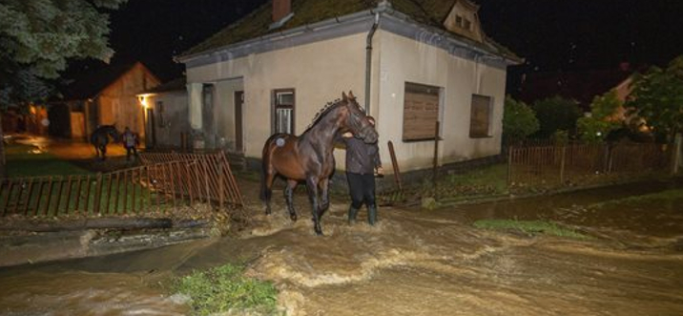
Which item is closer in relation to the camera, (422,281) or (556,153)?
(422,281)

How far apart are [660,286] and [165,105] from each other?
20612 mm

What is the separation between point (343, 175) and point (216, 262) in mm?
6129

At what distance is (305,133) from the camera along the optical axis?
6.43m

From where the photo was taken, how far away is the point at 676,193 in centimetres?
1180

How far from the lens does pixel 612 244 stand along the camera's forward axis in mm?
6494

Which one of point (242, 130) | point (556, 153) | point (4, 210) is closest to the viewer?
point (4, 210)

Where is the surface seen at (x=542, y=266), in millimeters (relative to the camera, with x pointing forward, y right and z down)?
(5259, 2748, 1494)

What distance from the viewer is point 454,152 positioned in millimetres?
13962

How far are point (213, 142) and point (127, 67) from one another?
19066 millimetres

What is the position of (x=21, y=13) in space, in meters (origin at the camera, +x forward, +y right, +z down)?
(6.53, -5.66, -2.55)

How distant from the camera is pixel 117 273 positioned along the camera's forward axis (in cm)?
467

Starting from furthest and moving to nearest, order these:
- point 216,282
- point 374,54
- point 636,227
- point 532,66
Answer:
point 532,66 > point 374,54 > point 636,227 > point 216,282

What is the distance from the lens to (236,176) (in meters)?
13.1

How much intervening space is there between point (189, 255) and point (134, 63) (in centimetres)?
3011

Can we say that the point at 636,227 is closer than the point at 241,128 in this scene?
Yes

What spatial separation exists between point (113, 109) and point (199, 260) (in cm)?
2832

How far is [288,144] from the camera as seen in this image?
6823 millimetres

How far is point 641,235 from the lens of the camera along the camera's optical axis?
724 centimetres

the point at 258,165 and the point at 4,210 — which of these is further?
the point at 258,165

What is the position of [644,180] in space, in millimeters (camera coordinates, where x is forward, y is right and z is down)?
(14459, 11242, 859)

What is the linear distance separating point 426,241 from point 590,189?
8893mm

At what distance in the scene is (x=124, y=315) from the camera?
11.3 feet
